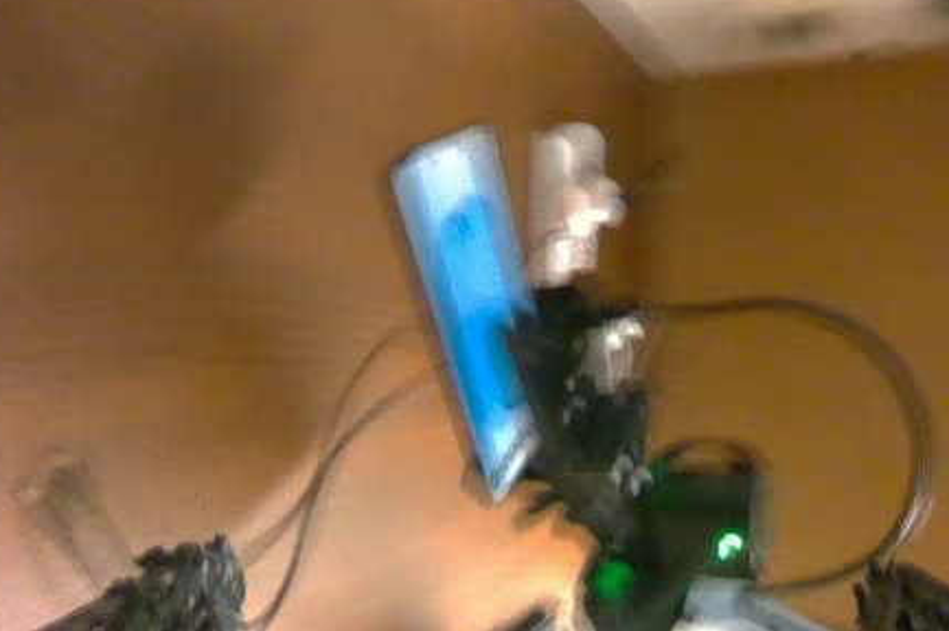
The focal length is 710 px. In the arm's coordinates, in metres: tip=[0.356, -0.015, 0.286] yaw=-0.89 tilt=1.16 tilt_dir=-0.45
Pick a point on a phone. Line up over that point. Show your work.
Phone: pixel (448, 178)
Spot straight below the gripper: left of the image
Error right in the image: about 0.182 m
Error up in the image: about 0.096 m
Image right, in the arm's axes = (cos(yaw), sin(yaw)) = (cos(-0.89), sin(-0.89)) = (0.629, -0.777)
Image up, in the arm's axes = (-sin(yaw), cos(yaw)) = (0.777, 0.629)
Move = error right * image right + error up * image up = 0.182 * (0.629, -0.777) + 0.096 * (0.777, 0.629) = (0.189, -0.081) m
New position = tip + move = (0.356, -0.015) + (0.189, -0.081) = (0.545, -0.096) m
Length of the move = sqrt(0.189^2 + (-0.081)^2) = 0.206 m
Already lined up (within 0.02 m)? 0.206 >= 0.02, so no
